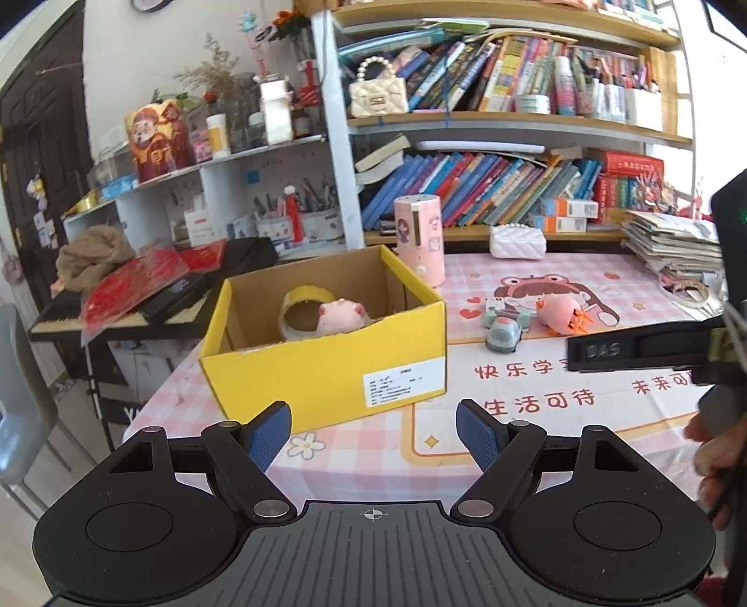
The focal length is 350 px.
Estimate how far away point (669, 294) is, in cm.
49.3
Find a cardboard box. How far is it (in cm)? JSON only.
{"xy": [385, 365], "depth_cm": 34.0}
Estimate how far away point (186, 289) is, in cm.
64.5
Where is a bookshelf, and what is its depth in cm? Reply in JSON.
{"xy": [429, 119], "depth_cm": 66.8}
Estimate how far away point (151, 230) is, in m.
1.053
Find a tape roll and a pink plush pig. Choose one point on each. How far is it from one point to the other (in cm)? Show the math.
Tape roll: at (297, 304), depth ≈ 50.0 cm
Pink plush pig: at (338, 317), depth ≈ 38.6 cm
Offset across the image ≈ 7.6 cm
Depth offset = 50.0 - 38.6 = 11.4 cm
Total distance = √(offset across the image² + depth offset²) = √(7.6² + 11.4²) = 13.7 cm
